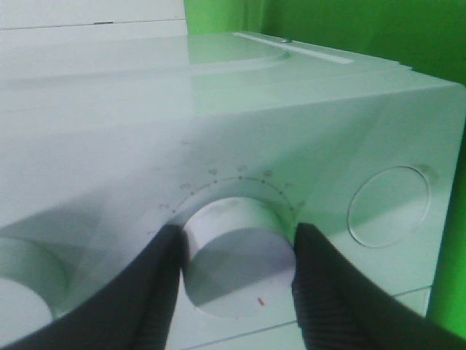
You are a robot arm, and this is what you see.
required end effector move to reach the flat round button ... Right by 56 mm, up by 9 mm, forward by 15 mm.
